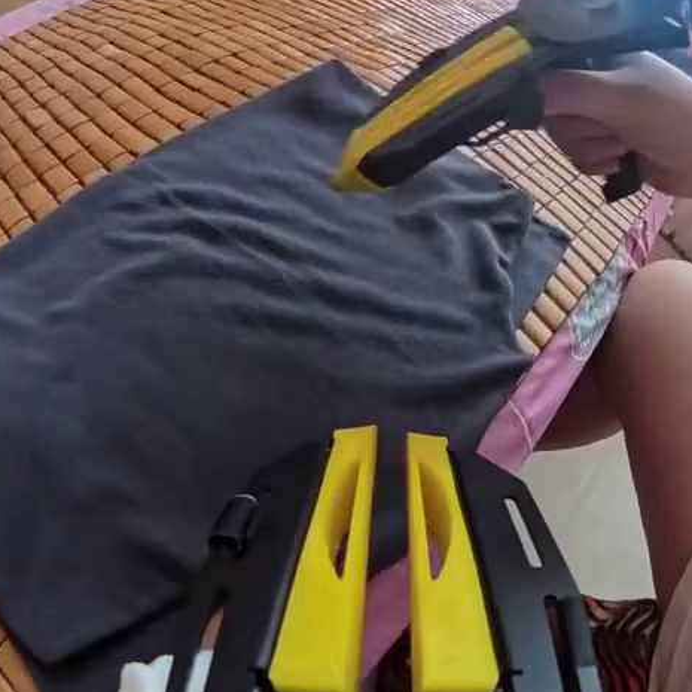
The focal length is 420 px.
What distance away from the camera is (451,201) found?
13.84 inches

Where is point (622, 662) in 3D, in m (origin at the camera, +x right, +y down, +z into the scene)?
(0.221, 0.246, 0.221)

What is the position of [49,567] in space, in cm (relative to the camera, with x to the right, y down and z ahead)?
(-17.4, 11.4, 18.4)

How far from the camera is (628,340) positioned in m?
0.375

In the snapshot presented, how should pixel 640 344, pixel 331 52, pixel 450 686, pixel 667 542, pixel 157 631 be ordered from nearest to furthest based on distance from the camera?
pixel 450 686 → pixel 157 631 → pixel 667 542 → pixel 640 344 → pixel 331 52

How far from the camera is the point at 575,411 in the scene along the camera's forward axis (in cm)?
46.9

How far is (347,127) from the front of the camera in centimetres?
38.1

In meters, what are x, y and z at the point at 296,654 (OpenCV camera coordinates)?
(-0.010, 0.050, 0.057)

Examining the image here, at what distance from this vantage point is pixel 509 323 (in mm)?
313

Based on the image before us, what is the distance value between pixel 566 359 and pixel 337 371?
0.209 meters

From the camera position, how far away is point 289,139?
0.368 meters

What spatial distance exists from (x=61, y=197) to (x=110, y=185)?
0.051 meters

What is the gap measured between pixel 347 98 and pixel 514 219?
202 millimetres

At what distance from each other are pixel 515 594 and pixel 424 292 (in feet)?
0.866

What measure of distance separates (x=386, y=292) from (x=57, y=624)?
0.301 m

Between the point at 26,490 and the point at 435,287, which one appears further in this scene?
the point at 435,287

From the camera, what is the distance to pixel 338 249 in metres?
0.317

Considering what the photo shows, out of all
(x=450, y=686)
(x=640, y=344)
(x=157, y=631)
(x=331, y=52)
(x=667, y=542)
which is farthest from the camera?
(x=331, y=52)

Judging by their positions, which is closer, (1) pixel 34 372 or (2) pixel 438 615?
(2) pixel 438 615

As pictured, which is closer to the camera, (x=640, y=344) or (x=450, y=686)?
(x=450, y=686)

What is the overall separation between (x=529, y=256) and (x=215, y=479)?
1.057 feet

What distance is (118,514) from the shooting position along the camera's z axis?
21.0 cm

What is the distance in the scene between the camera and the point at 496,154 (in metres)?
0.441
